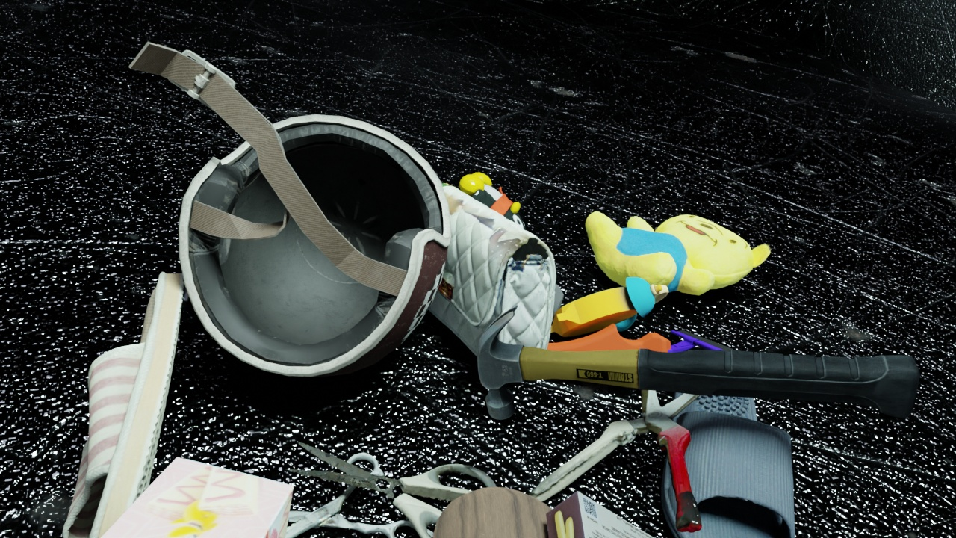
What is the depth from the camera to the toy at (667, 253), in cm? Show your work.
Opposite edges: (585, 230), (768, 255)
Physical span parallel to the image plane ≈ 23.6 cm
Apparent span = √((768 - 585)² + (255 - 230)²) = 185 px
Focal length ≈ 690 px
Depth = focal length · physical span / apparent span = 690 · 23.6 / 185 = 88.0 cm
